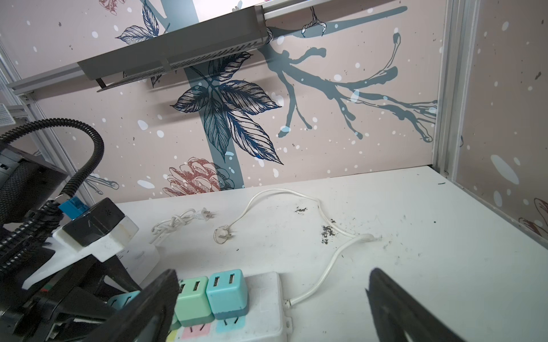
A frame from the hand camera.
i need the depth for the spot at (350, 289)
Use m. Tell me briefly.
The z-distance from the camera to the spot at (350, 289) is 0.263 metres.
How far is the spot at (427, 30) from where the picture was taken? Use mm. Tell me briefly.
The range from the camera to the spot at (427, 30) is 433 millimetres.
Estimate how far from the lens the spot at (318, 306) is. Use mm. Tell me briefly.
From the viewpoint of this photo, the spot at (318, 306) is 253 millimetres away.
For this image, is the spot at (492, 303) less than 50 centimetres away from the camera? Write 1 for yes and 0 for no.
1
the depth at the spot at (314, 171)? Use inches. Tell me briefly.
The camera is separated from the spot at (314, 171) by 23.5 inches.
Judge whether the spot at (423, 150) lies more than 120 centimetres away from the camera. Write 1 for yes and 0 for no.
0
